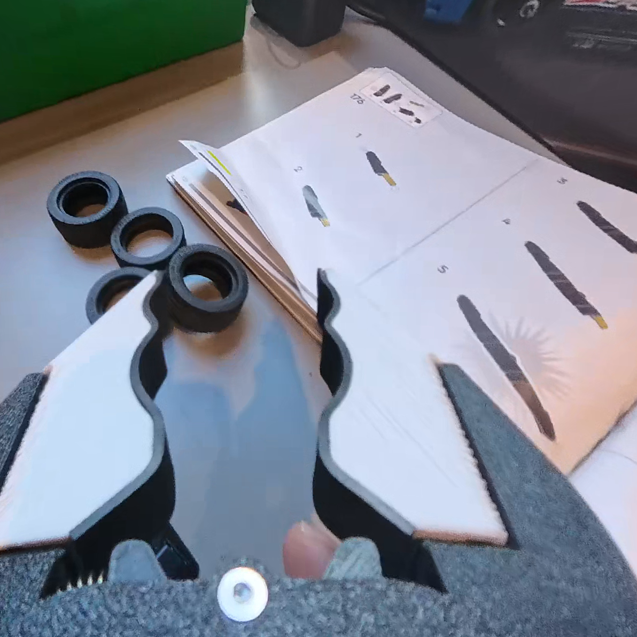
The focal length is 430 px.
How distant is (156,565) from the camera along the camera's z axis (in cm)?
5.4

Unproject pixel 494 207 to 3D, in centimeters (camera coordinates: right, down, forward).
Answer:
(9.6, -6.3, 26.5)

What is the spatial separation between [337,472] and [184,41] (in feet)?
1.170

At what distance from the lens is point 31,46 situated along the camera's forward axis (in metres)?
0.250

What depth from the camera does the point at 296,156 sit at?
0.919ft

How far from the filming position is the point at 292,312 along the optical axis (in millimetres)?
234

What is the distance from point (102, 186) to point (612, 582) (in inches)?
10.52

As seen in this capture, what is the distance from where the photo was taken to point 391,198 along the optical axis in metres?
0.265

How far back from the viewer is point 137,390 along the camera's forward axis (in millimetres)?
82

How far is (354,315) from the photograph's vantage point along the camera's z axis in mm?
115

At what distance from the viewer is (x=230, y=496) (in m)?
0.190

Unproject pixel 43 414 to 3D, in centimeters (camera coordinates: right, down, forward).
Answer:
(-5.2, 1.8, 7.3)

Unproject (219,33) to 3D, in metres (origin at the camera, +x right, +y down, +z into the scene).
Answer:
(-0.081, -0.225, 0.330)

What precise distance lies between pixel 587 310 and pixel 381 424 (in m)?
0.182

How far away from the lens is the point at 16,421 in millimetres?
71
